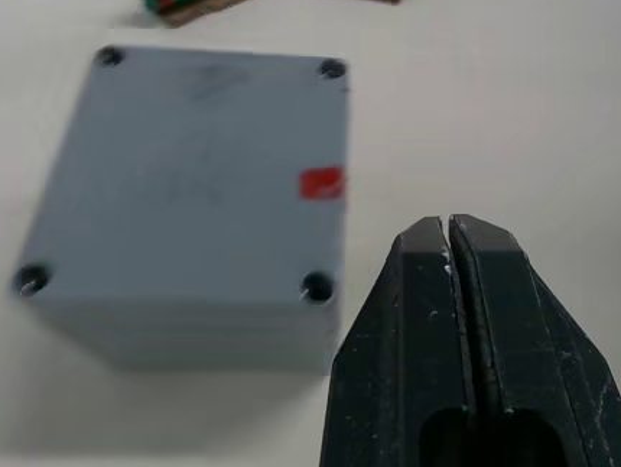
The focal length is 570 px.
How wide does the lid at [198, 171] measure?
6.9 cm
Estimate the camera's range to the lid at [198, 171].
13.9 cm
